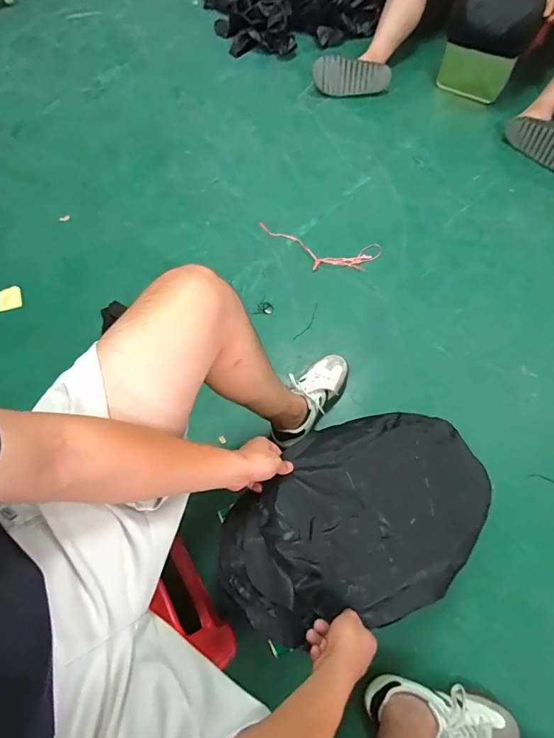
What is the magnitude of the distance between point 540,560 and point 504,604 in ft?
0.413

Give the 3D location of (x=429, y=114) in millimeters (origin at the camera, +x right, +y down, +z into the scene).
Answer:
(548, -915, 1457)

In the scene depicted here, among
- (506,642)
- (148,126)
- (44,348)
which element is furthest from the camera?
(148,126)

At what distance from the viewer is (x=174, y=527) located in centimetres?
54.0

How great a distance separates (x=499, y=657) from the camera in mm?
787

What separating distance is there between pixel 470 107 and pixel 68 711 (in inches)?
74.90

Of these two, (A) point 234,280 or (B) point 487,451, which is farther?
(A) point 234,280

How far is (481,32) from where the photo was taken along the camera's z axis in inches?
51.51

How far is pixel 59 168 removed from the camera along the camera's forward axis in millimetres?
1368

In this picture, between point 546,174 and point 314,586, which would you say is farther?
point 546,174

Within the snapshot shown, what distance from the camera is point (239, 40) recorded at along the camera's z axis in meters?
1.606

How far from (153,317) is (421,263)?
2.948 ft

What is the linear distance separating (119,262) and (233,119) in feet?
2.297

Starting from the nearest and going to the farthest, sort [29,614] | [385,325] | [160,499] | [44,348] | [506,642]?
[29,614] < [160,499] < [506,642] < [385,325] < [44,348]

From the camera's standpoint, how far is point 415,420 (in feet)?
2.387

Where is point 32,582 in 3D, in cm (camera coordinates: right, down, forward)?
(-21.1, 18.5, 36.1)

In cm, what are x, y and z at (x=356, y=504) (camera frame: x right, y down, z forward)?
(13.0, 22.1, 66.3)

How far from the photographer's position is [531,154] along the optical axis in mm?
1320

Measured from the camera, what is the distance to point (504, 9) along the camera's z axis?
4.296 ft

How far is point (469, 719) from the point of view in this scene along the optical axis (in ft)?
2.243

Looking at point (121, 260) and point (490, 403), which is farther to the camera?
point (121, 260)

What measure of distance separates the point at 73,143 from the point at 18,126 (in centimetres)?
21.5

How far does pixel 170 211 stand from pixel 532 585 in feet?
4.449
